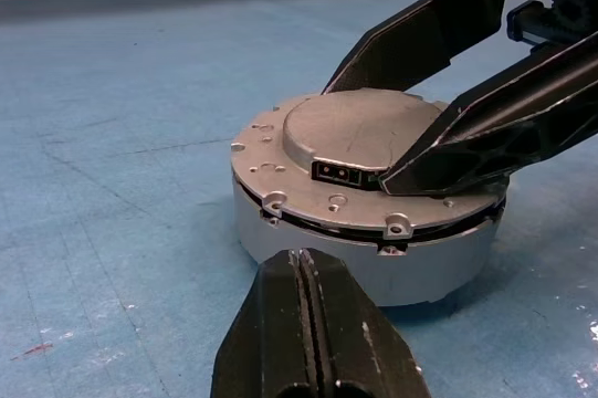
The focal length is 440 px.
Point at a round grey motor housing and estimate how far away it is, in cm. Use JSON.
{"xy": [410, 249], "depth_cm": 11.7}
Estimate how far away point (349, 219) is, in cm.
11.8
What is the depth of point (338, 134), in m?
0.14
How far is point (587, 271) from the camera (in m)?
0.16
